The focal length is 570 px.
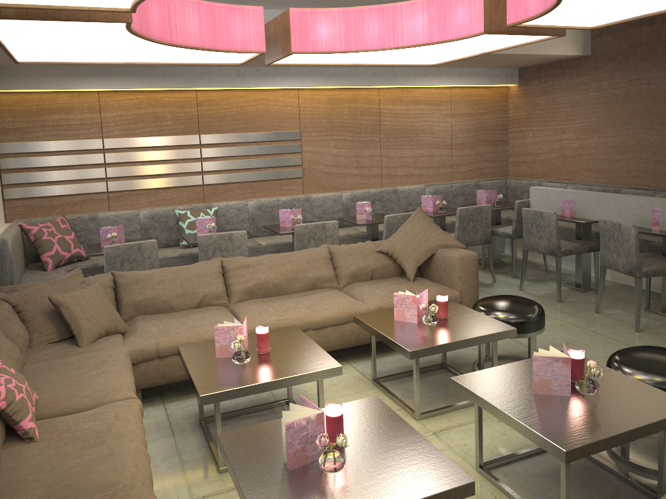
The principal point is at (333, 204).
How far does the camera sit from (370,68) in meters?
6.22

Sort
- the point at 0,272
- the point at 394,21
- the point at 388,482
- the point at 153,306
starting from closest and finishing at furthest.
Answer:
the point at 388,482
the point at 394,21
the point at 153,306
the point at 0,272

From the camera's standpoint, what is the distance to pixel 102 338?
323 cm

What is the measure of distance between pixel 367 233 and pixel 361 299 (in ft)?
5.94

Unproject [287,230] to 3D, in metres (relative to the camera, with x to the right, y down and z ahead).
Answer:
(-0.40, 0.23, 5.05)

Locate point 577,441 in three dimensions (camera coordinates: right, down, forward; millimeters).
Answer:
(829, 803, 1945)

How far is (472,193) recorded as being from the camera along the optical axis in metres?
6.91

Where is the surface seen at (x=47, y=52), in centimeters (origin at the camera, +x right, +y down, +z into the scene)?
(-130, -69, 261)

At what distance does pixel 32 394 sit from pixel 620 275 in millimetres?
4869

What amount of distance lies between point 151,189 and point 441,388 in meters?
3.56

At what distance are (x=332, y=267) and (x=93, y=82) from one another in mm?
2850

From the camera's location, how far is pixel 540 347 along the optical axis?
386cm

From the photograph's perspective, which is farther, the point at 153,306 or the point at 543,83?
the point at 543,83

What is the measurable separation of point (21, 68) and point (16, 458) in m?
3.90

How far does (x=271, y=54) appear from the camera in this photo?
322 centimetres

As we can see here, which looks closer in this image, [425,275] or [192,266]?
[192,266]

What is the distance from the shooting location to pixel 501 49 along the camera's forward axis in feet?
10.3

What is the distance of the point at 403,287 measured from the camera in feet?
13.1

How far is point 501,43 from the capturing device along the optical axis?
297 cm

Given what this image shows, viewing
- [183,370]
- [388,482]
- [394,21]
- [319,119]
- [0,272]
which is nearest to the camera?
[388,482]

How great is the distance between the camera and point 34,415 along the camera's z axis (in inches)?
88.4

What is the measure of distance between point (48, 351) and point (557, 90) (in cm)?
566

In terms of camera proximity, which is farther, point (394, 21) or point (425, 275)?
point (425, 275)
